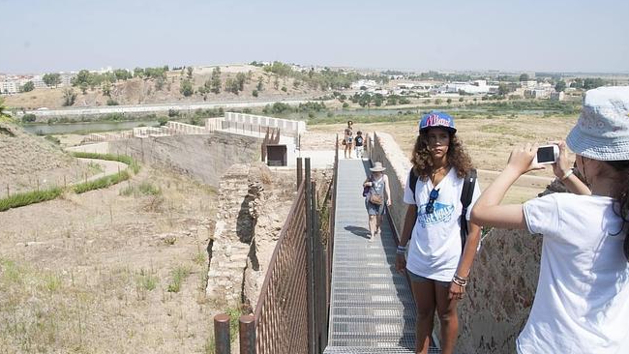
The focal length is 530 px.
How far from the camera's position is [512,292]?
11.7 ft

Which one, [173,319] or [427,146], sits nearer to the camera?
[427,146]

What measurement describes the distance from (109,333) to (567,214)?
31.6 feet

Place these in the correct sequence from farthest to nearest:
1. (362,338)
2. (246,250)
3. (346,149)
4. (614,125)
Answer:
(346,149) > (246,250) > (362,338) > (614,125)

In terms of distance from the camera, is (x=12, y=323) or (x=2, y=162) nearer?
(x=12, y=323)

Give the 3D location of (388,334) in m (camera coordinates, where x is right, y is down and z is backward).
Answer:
(0.74, 1.57, -5.30)

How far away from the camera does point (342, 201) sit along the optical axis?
10.8 meters

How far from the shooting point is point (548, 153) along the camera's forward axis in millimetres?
2332

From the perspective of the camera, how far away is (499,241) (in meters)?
3.85

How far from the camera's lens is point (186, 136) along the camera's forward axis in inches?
1053

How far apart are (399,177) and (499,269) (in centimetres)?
461

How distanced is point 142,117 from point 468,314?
80.1m

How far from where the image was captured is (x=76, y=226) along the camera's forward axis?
18.0 metres

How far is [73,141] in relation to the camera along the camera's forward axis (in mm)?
48922

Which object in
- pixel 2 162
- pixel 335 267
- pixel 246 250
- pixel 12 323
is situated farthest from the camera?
pixel 2 162

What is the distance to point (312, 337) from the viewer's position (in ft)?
12.7

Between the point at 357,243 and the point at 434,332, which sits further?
the point at 357,243

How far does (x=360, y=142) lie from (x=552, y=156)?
15263mm

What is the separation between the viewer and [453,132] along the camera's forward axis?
3.50 meters

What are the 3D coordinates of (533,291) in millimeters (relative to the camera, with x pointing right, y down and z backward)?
(1339, 701, -3250)

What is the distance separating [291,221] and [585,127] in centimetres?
161

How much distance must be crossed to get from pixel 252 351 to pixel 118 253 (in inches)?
579

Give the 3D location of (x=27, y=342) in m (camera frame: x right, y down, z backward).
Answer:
(-5.03, 2.91, -9.29)
